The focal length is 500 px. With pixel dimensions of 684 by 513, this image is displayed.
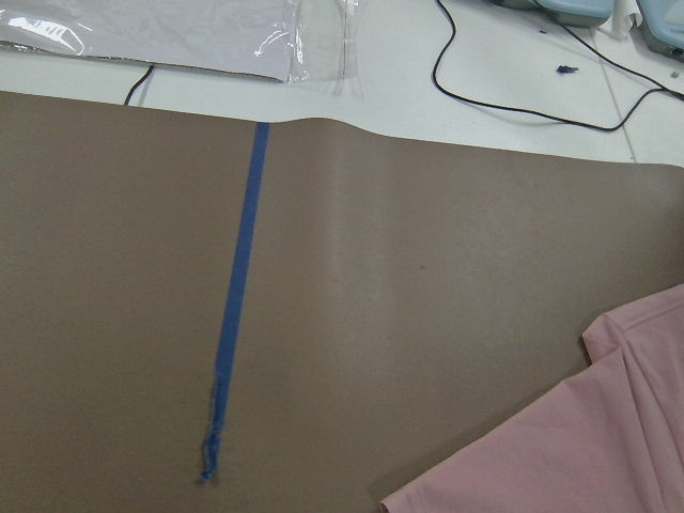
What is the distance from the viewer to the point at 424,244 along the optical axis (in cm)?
34.6

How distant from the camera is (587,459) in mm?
287

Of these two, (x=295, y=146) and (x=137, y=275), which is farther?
(x=295, y=146)

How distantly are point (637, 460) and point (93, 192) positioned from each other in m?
0.379

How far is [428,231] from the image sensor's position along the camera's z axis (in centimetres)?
35.1

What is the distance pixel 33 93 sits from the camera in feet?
1.633

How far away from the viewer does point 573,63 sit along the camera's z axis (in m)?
0.640

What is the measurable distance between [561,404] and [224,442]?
19.9 centimetres

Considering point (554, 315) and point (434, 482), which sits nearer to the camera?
point (434, 482)

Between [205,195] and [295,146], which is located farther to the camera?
[295,146]

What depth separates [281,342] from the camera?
0.298m

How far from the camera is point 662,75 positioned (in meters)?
0.653

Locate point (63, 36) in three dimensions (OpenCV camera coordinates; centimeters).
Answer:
(-30.4, -24.3, 53.9)

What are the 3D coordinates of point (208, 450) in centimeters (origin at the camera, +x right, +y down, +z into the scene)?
(-7.1, 10.1, 26.3)

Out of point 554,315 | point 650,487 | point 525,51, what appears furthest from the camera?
point 525,51

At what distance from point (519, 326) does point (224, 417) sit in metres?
0.192

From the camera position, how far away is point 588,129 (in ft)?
1.908

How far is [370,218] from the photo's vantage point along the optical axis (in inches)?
13.80

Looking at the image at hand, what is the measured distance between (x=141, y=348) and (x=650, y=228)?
37.1cm

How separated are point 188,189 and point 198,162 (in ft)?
0.080

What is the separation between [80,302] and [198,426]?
0.104 metres

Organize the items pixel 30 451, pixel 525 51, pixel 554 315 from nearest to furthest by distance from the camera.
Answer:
1. pixel 30 451
2. pixel 554 315
3. pixel 525 51

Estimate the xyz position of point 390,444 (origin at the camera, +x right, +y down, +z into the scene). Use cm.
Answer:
(2.7, 10.3, 27.7)
